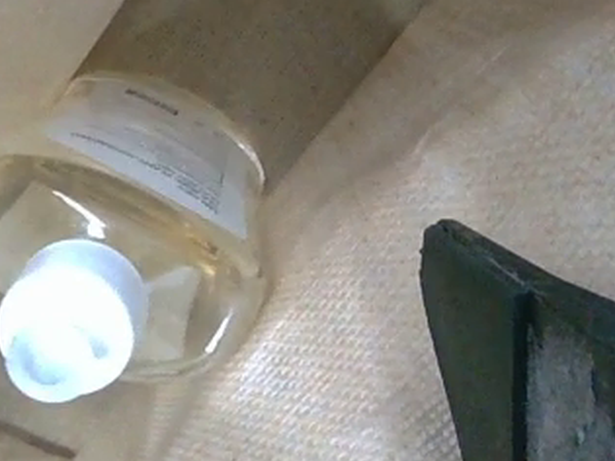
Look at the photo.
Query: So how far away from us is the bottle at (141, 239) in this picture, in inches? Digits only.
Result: 7.3
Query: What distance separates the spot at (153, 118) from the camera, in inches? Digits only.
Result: 9.5
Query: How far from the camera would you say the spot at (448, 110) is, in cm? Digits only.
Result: 20.4
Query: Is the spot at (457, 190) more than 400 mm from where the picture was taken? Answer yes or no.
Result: No.
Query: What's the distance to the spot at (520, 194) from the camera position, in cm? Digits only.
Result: 16.5
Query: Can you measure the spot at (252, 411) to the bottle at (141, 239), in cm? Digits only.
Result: 5.6
